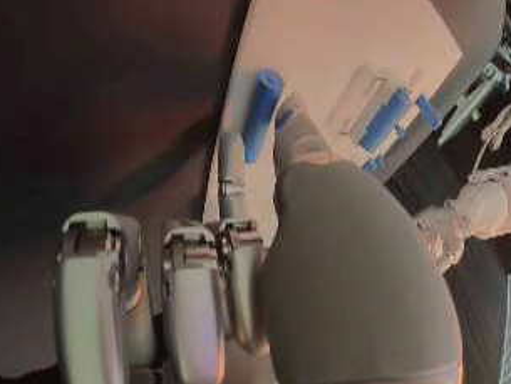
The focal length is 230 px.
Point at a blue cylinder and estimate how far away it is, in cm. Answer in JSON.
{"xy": [270, 83], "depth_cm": 10.5}
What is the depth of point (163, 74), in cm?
8.5
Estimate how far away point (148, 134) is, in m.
0.103
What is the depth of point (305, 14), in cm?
9.9
